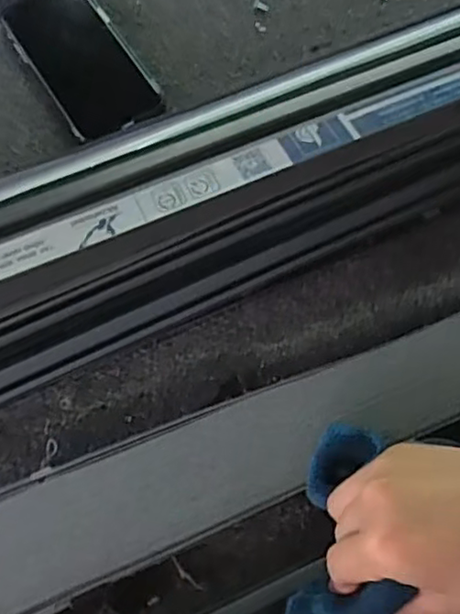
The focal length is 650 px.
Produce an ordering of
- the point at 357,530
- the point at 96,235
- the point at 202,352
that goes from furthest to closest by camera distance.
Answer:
1. the point at 202,352
2. the point at 96,235
3. the point at 357,530

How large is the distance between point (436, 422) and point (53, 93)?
355 mm

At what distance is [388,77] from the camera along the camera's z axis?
0.420m

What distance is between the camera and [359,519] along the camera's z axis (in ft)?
1.021

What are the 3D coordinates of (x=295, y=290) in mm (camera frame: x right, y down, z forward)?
(44, -12, 442)

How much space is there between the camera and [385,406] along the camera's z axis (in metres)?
0.401

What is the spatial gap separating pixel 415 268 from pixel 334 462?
15.6 centimetres

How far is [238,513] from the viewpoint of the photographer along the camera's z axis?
0.373m

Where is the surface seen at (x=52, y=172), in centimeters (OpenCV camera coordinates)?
(-11.8, -8.9, 42.8)

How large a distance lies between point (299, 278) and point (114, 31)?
0.820 feet

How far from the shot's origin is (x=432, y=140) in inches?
17.46

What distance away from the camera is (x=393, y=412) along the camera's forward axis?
40.0cm

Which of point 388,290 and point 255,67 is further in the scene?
point 255,67

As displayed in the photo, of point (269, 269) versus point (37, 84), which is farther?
point (37, 84)

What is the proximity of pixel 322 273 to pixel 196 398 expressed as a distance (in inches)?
4.78

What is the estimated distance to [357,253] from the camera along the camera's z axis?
1.492ft

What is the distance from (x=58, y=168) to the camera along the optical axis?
16.90 inches

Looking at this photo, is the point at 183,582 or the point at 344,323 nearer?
the point at 183,582

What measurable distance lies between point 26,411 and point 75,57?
272mm

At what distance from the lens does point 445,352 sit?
413 millimetres

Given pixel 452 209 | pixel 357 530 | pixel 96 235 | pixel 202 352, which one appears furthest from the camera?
pixel 452 209

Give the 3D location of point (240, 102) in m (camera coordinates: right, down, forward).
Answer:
(0.007, -0.145, 0.456)

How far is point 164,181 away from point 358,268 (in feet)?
0.498
